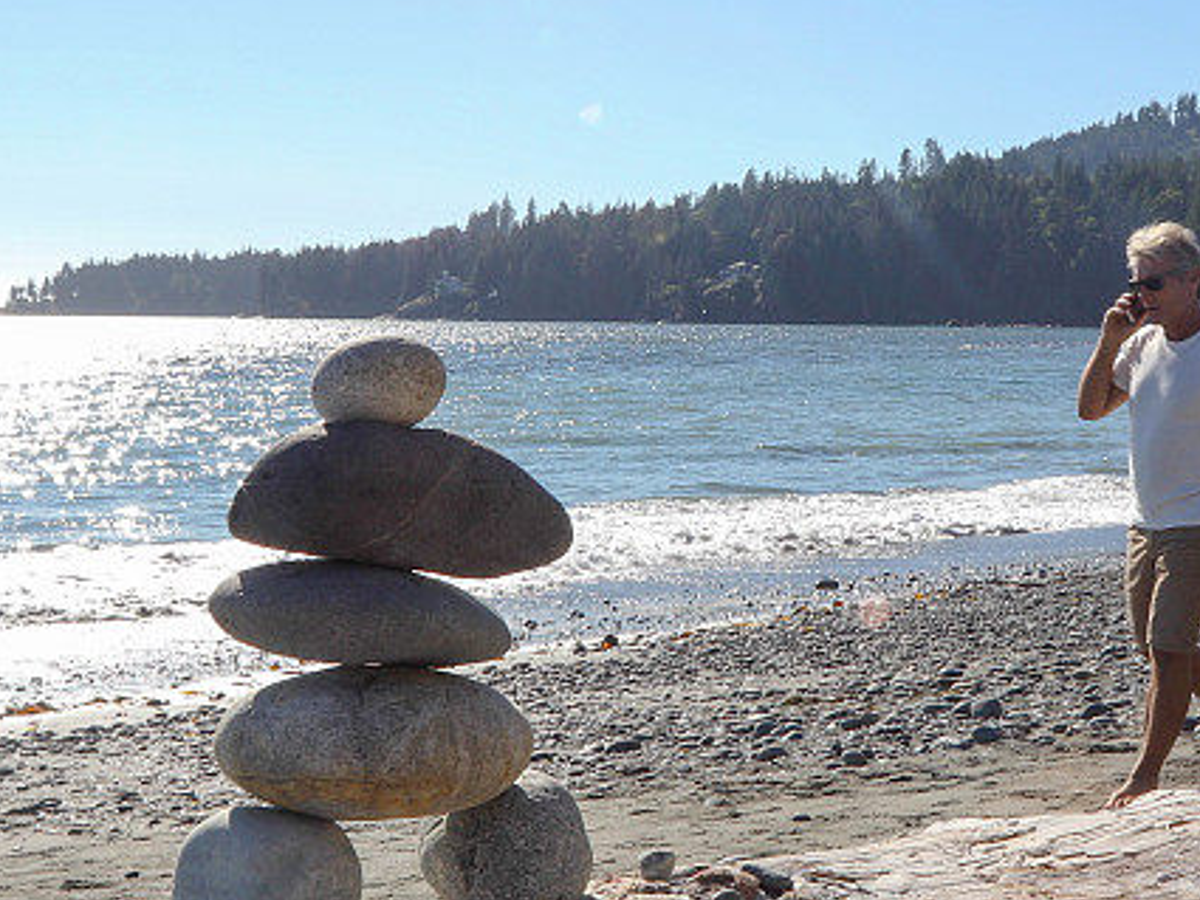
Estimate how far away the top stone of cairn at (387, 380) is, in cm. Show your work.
Endpoints: (310, 380), (447, 384)
True span ~ 38.6 cm
Apparent span = sqrt((447 - 310)**2 + (384 - 380)**2) = 137 px
Focal length ~ 1610 px
Distance = focal length * true span / apparent span = 1610 * 38.6 / 137 = 453.6 cm
